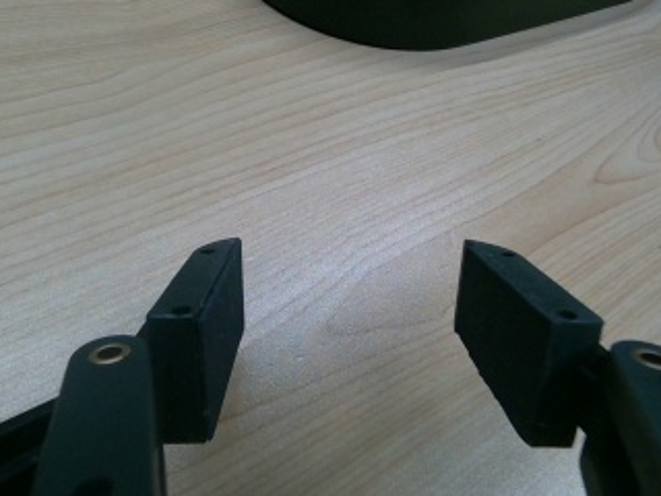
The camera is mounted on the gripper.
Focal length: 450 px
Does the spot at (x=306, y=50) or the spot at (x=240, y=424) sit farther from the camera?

the spot at (x=306, y=50)

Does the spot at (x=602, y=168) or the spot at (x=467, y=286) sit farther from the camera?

the spot at (x=602, y=168)

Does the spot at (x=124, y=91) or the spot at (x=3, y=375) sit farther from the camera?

the spot at (x=124, y=91)

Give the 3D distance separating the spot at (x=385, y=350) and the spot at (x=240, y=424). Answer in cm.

approximately 4.3 centimeters

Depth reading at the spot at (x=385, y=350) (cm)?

approximately 12.4 centimeters

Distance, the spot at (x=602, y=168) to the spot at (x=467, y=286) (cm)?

approximately 12.6 centimeters

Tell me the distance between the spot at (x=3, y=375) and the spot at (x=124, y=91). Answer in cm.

approximately 10.8 centimeters

